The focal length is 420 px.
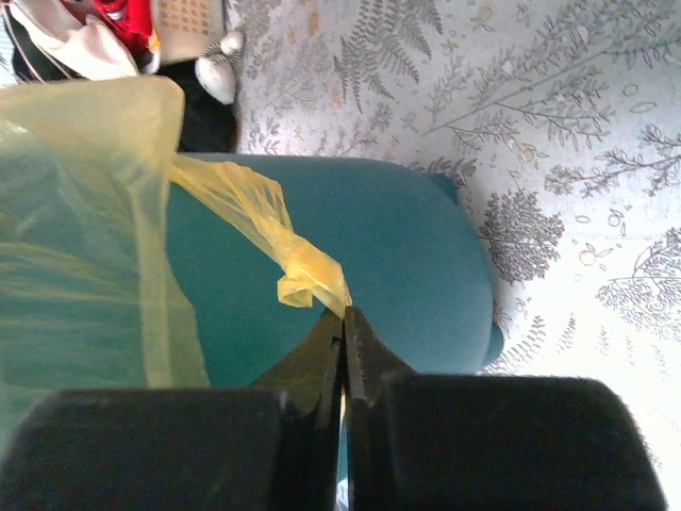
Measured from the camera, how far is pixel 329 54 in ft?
1.318

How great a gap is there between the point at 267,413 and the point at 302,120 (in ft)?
1.512

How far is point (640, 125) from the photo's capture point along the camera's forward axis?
0.681 feet

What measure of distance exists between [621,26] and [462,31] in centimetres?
10.2

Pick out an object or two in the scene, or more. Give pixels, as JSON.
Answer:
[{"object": "bag", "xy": [271, 229]}]

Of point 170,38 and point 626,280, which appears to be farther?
point 170,38

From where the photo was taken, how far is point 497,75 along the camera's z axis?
26.5 centimetres

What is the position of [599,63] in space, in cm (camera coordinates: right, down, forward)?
(13.7, -10.5, 21.7)

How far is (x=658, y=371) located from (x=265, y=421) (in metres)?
0.259

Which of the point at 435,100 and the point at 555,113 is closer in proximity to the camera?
the point at 555,113

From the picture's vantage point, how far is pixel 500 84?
26.4 cm

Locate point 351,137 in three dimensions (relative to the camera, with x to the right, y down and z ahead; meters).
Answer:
(0.009, -0.119, 0.397)

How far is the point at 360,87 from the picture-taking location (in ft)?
1.228

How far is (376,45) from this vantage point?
34.8cm

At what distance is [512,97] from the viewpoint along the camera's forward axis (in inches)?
10.21

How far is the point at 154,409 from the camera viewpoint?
3.3 centimetres

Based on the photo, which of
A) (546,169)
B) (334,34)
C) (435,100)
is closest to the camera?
(546,169)

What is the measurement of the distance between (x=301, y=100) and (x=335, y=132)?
0.073 m
